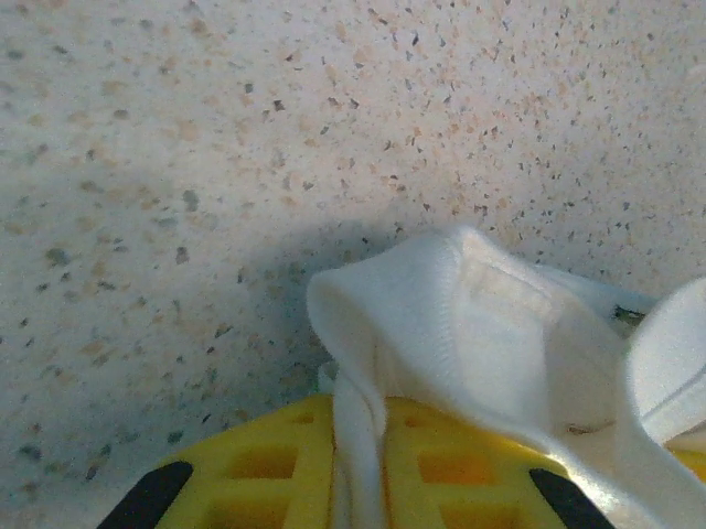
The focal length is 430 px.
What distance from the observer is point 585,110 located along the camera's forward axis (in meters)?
0.156

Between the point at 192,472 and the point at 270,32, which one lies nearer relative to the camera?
the point at 192,472

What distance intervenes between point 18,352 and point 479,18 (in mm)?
142

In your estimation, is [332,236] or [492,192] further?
[492,192]

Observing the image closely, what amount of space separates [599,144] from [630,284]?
0.063 m

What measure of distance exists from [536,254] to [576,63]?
0.229 ft

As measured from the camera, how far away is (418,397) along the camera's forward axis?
0.081 m

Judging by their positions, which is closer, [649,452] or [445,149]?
[649,452]

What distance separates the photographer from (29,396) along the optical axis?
0.079 metres

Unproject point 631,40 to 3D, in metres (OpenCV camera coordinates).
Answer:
(0.110, -0.088, 0.168)

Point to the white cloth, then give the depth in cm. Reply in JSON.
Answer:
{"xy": [359, 442], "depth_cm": 6.8}

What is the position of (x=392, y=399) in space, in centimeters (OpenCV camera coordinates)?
(0.8, 2.7, 8.6)

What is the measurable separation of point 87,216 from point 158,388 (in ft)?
0.125

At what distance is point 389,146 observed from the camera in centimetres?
11.5

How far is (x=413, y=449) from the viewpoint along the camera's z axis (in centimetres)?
6.8

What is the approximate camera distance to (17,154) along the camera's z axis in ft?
0.248

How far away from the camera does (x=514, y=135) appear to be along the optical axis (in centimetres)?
13.9

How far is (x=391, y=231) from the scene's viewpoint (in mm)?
117
